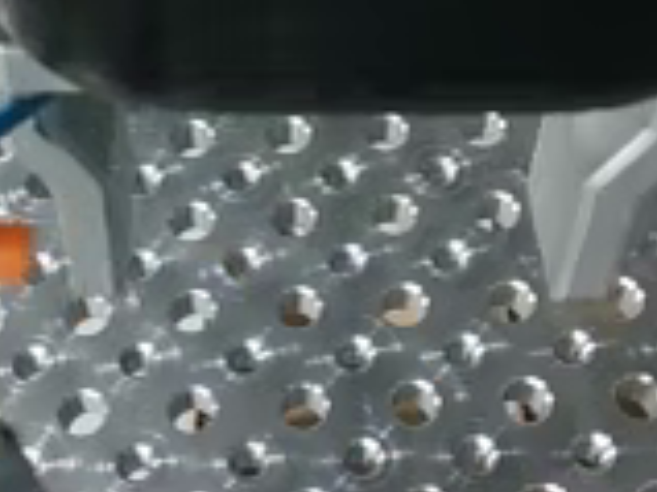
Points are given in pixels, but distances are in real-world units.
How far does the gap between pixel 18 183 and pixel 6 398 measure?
47mm

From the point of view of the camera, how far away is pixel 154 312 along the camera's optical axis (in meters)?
0.237

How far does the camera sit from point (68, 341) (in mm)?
233

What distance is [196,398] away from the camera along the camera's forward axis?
23.0cm

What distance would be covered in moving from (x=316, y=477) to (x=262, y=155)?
0.069 metres

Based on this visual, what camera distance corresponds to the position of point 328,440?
225mm

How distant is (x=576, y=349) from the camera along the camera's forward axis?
23.8cm

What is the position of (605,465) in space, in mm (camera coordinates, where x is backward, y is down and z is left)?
(-225, 38, -48)

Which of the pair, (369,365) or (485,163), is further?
(485,163)

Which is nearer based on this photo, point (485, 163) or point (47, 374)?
point (47, 374)

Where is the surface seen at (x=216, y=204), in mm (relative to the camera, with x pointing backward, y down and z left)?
(-249, -8, 22)

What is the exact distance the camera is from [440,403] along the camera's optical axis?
229mm

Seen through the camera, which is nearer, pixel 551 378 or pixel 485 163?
pixel 551 378

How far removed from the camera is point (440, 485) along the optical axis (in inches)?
8.72

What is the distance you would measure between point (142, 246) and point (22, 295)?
25 mm

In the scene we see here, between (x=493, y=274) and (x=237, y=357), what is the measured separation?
0.168 feet

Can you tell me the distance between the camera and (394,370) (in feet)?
0.762

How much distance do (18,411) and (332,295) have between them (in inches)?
2.44

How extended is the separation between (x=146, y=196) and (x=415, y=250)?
2.14 inches

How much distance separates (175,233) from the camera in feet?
0.813

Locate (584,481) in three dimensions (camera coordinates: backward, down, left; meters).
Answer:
(-0.223, 0.040, -0.044)
